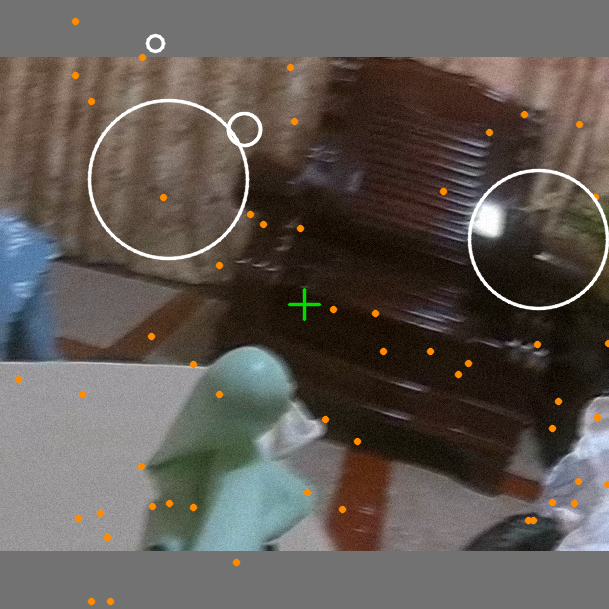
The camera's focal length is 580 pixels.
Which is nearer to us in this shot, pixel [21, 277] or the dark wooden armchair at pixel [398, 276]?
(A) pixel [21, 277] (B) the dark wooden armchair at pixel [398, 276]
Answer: A
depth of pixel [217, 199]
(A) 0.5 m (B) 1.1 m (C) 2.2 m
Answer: C
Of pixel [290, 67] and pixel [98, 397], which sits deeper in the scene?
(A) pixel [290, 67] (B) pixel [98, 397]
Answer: A
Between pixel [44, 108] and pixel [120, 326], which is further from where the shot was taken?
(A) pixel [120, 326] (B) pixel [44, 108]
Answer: B
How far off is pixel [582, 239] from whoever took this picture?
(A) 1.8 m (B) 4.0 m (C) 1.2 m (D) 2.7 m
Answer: A
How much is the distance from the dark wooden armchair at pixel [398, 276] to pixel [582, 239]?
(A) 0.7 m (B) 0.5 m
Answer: A
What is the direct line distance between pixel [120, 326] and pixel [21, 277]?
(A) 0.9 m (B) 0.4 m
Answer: A
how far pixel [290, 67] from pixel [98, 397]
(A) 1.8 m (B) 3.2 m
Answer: A
